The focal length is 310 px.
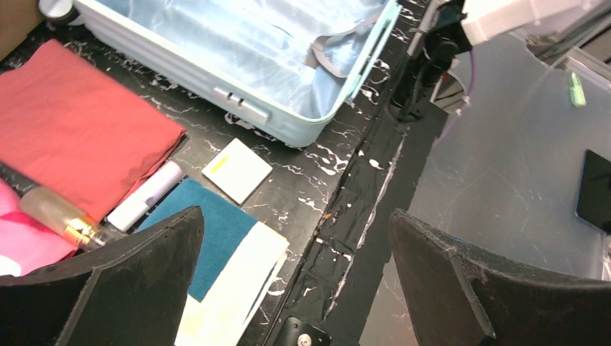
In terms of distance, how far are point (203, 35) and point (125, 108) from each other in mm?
183

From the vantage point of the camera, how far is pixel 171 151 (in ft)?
1.532

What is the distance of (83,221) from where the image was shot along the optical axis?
39.2 cm

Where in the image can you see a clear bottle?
(61, 215)

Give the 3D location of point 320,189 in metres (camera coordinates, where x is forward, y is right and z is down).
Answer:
(0.504, 0.034, 0.021)

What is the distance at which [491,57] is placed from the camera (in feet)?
2.226

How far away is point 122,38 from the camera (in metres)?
0.434

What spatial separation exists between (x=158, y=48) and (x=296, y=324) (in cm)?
41.7

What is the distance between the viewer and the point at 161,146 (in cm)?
45.4

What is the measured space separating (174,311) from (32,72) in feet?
1.685

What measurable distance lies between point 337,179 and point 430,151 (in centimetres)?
19.3

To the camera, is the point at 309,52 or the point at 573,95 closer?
the point at 309,52

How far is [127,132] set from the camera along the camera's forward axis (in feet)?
1.477

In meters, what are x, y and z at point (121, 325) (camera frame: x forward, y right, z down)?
(0.082, -0.047, 0.040)

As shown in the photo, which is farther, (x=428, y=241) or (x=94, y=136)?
(x=94, y=136)

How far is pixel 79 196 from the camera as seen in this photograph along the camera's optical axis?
408 mm

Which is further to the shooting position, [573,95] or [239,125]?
[573,95]

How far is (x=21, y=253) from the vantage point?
359 mm
